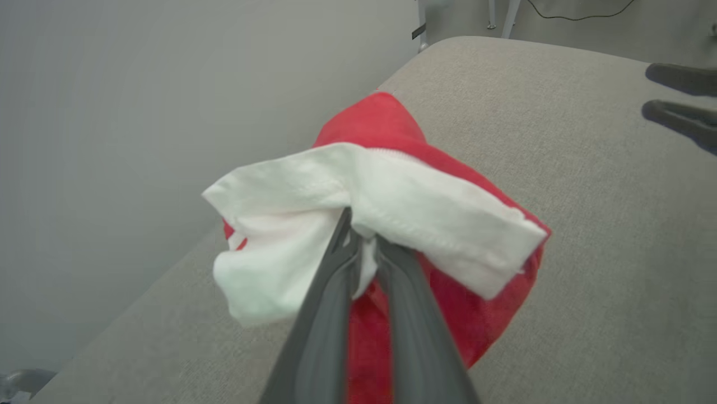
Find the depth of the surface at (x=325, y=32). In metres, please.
0.572 metres
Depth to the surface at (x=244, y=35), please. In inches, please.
18.4 inches
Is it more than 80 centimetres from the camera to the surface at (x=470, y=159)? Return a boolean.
false
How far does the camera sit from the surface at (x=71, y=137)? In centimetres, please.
36.5 centimetres
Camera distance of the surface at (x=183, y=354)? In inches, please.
10.2 inches
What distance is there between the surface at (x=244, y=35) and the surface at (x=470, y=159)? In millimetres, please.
428 millimetres
